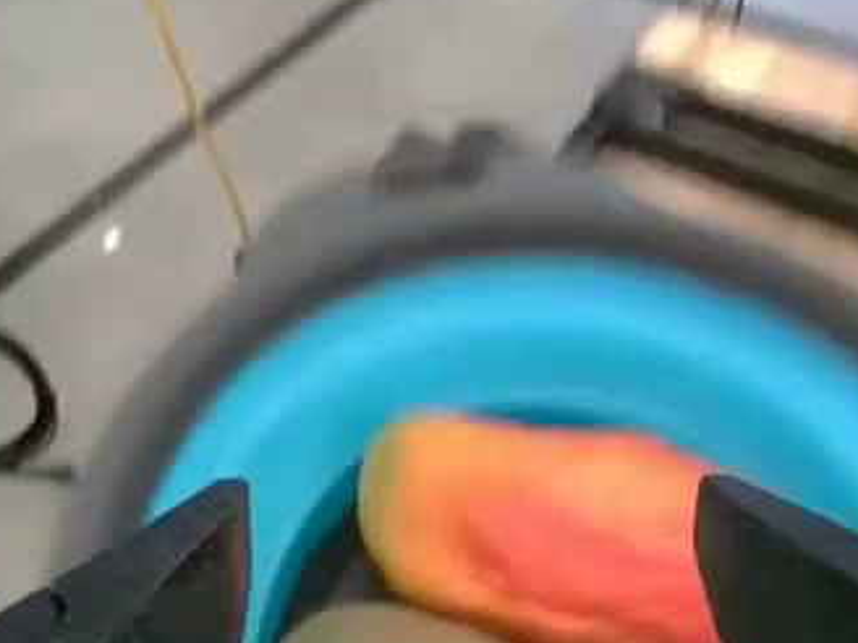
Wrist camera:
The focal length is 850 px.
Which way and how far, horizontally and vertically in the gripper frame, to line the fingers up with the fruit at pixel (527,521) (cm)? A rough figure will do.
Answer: 2 right, then 4 down
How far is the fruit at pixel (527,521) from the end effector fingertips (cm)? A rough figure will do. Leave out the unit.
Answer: 8
